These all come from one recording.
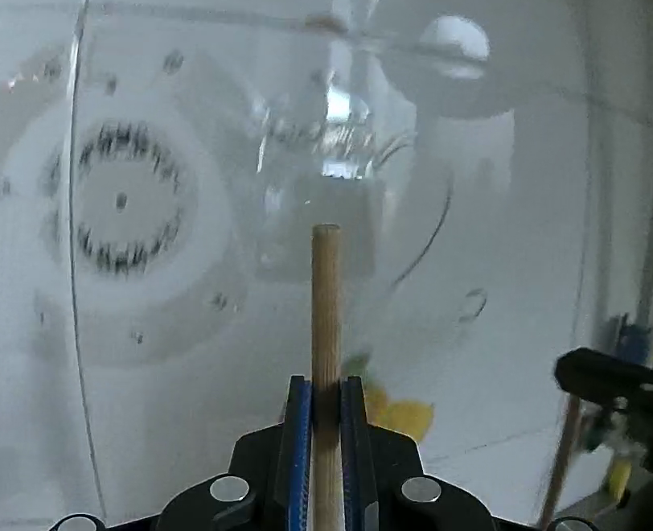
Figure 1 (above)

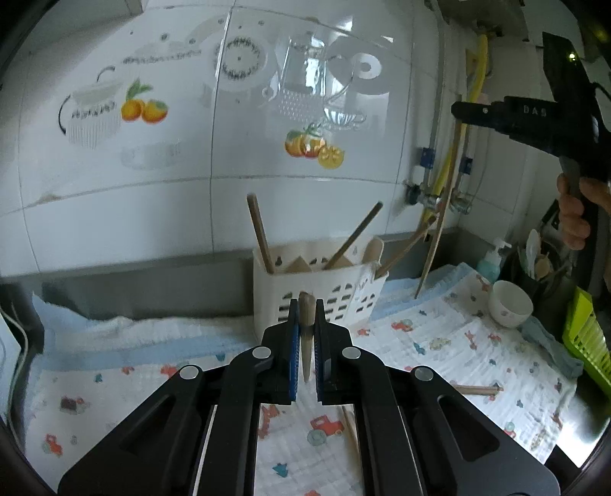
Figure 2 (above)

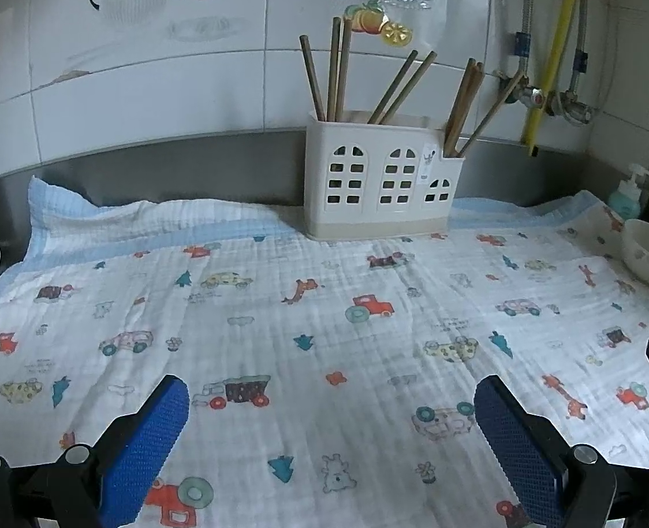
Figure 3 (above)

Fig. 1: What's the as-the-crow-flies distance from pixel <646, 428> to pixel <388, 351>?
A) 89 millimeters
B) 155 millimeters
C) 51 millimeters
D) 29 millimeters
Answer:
B
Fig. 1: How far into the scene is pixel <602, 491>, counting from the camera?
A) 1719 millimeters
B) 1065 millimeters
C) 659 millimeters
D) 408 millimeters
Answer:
D
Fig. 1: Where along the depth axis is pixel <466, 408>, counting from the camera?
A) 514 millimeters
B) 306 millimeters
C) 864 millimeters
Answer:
B
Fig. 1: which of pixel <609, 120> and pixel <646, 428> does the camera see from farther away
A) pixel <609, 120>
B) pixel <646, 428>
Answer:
A
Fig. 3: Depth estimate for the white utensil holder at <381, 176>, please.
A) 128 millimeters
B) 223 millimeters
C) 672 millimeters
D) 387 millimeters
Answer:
D
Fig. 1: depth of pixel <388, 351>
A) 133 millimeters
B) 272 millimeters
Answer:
B
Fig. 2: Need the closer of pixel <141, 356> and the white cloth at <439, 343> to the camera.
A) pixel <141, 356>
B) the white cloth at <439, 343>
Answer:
A
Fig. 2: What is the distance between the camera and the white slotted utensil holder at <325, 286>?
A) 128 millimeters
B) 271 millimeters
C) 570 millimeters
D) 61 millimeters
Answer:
B
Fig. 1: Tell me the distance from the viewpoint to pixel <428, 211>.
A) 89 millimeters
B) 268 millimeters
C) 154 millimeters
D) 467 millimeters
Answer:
B
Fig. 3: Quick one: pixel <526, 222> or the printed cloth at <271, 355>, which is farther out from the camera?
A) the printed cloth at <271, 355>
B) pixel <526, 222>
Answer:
B
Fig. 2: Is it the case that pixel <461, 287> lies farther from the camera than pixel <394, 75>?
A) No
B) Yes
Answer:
B
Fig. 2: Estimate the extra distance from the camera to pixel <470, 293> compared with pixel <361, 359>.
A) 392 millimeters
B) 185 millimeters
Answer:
A
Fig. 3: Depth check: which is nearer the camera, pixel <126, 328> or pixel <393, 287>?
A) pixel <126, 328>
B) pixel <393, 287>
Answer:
A
